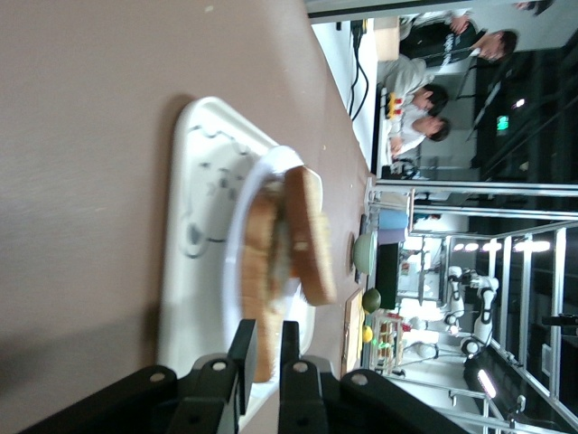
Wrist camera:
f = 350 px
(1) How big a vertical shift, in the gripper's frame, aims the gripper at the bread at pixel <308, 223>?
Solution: 5.3 cm up.
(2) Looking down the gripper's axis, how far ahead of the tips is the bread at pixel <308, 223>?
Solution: 9.1 cm from the fingertips.
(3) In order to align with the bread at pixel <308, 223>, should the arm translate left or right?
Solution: Looks like right.
